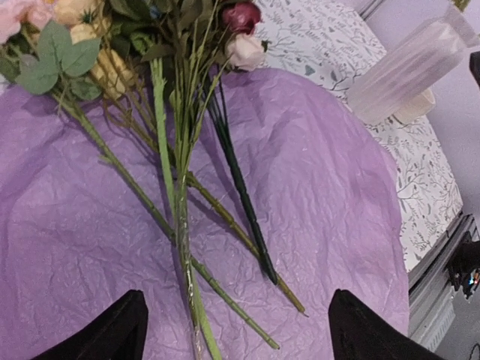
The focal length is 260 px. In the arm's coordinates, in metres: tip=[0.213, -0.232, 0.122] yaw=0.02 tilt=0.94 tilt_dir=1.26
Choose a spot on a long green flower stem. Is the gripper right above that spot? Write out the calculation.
Long green flower stem: pixel (73, 110)
Where the gripper would land: (181, 294)
Error right in the picture ~ -0.113 m
Error up in the picture ~ 0.135 m
Picture right, in the arm's axes = (cos(yaw), sin(yaw)) = (cos(0.02), sin(0.02)) = (1.000, 0.020)
Picture up, in the arm's axes = (-sin(yaw), cos(yaw)) = (-0.020, 1.000)
Move = error right * picture right + error up * picture up = -0.113 * (1.000, 0.020) + 0.135 * (-0.020, 1.000) = (-0.116, 0.133) m
Target = tip + move = (0.213, -0.232) + (-0.116, 0.133) = (0.097, -0.099) m
Length of the move = sqrt((-0.116)**2 + 0.133**2) = 0.176 m
Lined up (within 0.02 m)? 0.176 >= 0.02, so no
